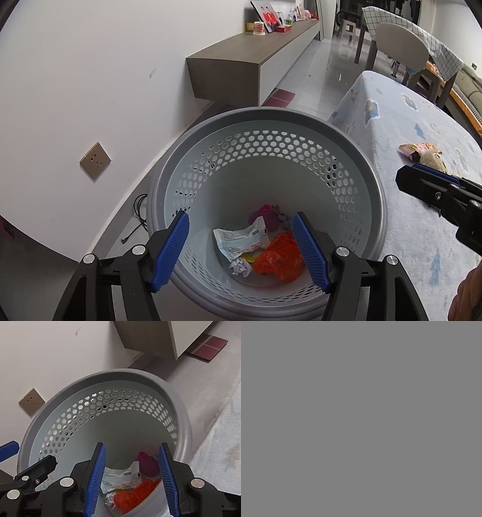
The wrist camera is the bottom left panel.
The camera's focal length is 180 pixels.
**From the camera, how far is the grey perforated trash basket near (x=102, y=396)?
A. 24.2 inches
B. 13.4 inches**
B.

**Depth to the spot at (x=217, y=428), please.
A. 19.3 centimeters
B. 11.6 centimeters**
A.

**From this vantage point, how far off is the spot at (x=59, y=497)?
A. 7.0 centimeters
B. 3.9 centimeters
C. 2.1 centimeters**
A.

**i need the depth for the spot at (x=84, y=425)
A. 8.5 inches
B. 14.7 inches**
B.

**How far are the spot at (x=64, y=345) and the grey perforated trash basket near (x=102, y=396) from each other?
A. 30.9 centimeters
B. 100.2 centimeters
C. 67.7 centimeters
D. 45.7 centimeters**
D.

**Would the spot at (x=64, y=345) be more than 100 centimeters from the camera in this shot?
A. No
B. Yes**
A.

